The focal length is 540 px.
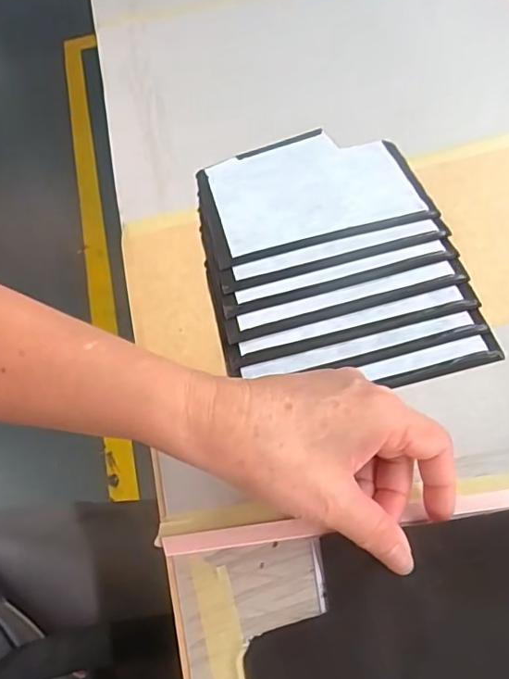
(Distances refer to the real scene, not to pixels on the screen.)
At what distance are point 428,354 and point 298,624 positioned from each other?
17.7 centimetres

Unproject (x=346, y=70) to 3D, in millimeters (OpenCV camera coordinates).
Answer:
(123, -357, 717)

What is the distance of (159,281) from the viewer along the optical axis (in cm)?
40.7

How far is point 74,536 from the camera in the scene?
403mm

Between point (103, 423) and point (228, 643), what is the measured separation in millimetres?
125

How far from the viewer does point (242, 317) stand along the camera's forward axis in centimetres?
37.0

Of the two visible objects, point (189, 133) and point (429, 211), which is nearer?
point (429, 211)

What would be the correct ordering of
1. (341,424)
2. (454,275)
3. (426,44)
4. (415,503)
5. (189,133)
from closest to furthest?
(341,424) → (415,503) → (454,275) → (426,44) → (189,133)

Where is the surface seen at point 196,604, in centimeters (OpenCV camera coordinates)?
(-3.0, 13.6, 27.4)

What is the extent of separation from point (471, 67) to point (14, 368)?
0.69 m

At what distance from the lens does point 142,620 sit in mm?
348

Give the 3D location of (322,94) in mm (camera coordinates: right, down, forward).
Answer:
(94, -335, 741)

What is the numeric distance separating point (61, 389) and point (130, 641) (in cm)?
19.7

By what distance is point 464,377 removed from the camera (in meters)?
0.33

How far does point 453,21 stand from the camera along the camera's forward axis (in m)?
0.65

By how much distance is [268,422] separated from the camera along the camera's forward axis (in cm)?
23.0

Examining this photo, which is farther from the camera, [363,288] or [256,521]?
[363,288]

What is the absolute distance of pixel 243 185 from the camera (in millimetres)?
449

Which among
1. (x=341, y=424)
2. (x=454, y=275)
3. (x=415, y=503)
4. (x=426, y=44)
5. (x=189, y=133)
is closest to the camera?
(x=341, y=424)

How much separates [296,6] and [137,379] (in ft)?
1.96

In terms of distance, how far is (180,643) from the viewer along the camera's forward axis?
264mm

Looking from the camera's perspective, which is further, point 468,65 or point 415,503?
point 468,65

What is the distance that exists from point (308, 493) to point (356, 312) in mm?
162
